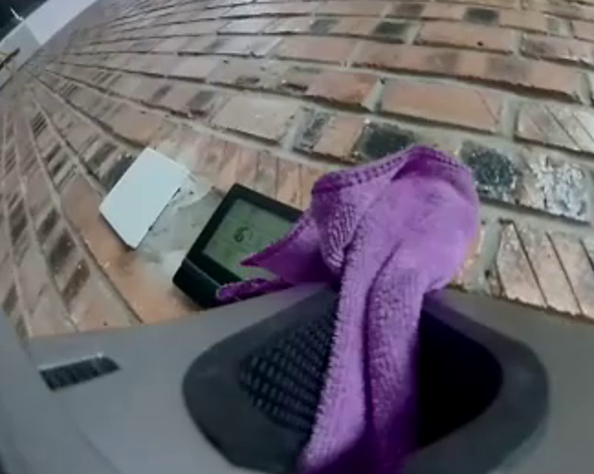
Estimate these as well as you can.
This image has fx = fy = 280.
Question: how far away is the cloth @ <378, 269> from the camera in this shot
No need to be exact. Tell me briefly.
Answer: 10 centimetres.

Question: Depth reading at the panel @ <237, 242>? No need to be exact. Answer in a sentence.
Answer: It's 20 centimetres away.

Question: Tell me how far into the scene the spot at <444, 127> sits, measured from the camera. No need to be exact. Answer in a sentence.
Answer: The depth is 18 centimetres.

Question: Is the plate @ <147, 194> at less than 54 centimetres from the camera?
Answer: Yep.

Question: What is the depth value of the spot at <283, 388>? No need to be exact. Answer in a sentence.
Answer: The depth is 8 centimetres.

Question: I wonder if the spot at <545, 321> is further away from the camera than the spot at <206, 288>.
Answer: Nope.

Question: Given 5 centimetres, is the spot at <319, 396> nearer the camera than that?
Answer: Nope.

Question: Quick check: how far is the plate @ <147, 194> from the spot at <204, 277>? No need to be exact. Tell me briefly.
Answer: Roughly 13 centimetres.

